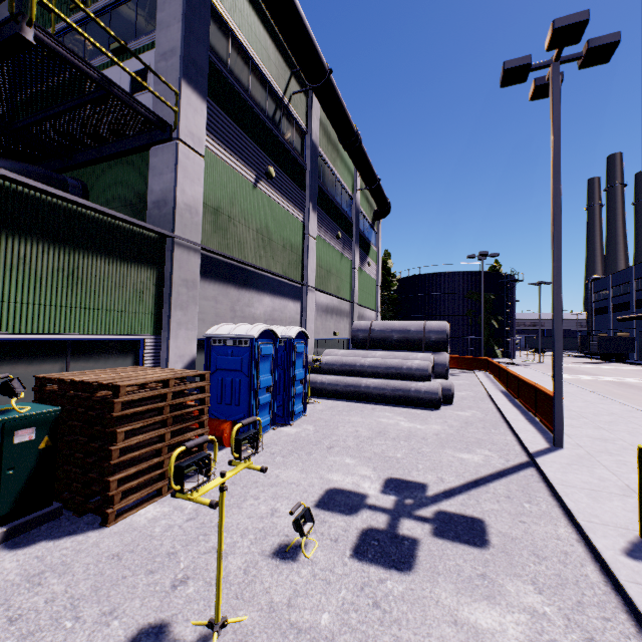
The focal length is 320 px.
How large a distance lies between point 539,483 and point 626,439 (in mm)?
4622

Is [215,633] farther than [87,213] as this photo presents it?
No

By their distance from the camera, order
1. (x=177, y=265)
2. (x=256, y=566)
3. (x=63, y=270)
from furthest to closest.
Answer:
(x=177, y=265) > (x=63, y=270) > (x=256, y=566)

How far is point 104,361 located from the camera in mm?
6762

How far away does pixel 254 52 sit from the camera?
11523 mm

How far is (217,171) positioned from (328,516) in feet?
31.3

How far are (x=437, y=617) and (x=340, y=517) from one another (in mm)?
1896

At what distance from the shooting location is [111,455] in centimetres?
448

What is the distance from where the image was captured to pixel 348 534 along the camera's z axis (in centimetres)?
442

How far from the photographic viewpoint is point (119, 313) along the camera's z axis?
6.93m

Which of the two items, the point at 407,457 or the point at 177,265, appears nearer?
the point at 407,457

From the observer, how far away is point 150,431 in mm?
5141

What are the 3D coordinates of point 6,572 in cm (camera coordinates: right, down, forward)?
(-351, 280, 358)

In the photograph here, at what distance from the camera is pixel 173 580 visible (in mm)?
3521

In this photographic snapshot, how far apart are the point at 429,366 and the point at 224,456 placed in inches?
355

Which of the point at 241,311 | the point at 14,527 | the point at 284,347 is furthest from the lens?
the point at 241,311

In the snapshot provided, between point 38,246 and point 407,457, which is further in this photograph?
point 407,457

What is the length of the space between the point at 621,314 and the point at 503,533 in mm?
70141

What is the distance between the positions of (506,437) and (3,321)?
1140cm

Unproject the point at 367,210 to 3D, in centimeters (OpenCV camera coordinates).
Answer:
(393, -935, 2708)

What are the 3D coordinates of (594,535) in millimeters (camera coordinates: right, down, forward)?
(3656, 2864, 4293)

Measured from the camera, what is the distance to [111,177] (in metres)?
9.26

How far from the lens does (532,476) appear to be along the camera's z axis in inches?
253
